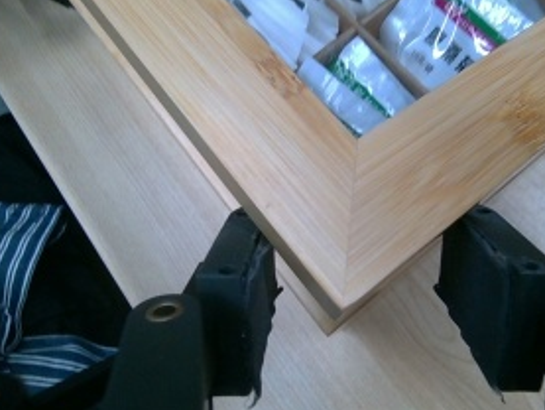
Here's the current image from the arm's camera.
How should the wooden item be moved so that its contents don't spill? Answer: Keep it level and move slowly.
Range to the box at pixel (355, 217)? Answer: About 3.2 inches.
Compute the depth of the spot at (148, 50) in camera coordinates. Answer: About 3.7 inches.
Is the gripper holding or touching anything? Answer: The black fingers are on either side of the wooden box's corner and look close to it, but a firm grip is not clear.
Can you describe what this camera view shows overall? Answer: A light wooden box with a wide frame and divided compartments sits on a pale wood-grain surface, with small plastic packets inside. Two black gripper fingers are near one of its corners. Some dark material and blue and white striped fabric are visible at the left.
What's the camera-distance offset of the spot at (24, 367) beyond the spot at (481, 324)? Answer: About 6.7 inches.
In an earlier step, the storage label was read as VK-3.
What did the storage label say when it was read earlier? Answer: The storage label was read as VK-3.
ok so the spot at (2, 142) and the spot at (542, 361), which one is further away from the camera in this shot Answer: The spot at (2, 142).
